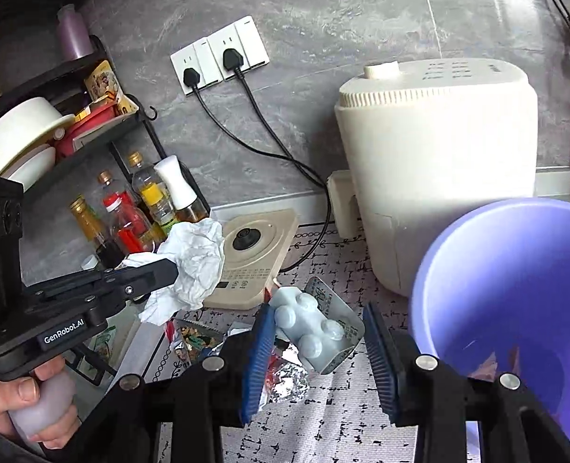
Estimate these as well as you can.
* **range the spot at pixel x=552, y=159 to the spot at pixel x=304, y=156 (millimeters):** 459
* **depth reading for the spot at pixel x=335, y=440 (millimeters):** 234
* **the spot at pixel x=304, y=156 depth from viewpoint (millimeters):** 501
